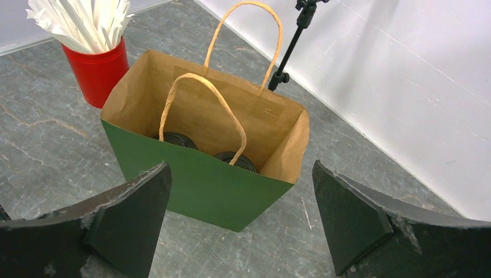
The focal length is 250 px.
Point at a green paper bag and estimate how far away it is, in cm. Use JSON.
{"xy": [222, 194], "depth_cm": 32.8}
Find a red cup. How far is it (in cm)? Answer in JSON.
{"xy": [99, 69], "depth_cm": 46.3}
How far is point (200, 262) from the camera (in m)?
0.44
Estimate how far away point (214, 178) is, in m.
0.29
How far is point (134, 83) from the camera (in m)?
0.29
